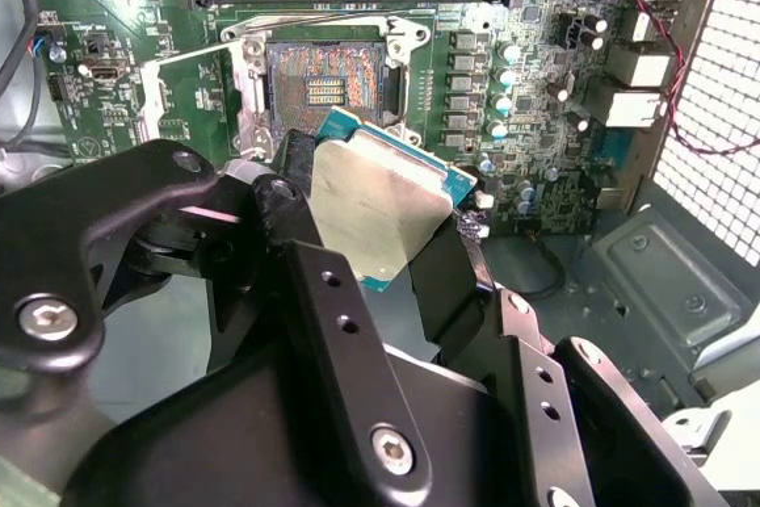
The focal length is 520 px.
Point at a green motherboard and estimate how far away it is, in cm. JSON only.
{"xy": [213, 33], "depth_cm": 25.5}
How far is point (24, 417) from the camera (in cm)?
6.0
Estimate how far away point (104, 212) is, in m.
0.083
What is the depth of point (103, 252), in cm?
8.3
